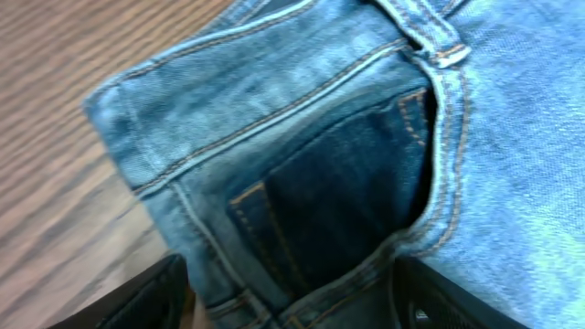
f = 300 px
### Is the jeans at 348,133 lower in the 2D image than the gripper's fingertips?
no

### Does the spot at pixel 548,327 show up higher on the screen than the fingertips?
no

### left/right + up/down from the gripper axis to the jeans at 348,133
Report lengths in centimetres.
right 2.0 centimetres, up 3.8 centimetres

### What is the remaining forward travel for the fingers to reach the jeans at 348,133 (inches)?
1.0 inches

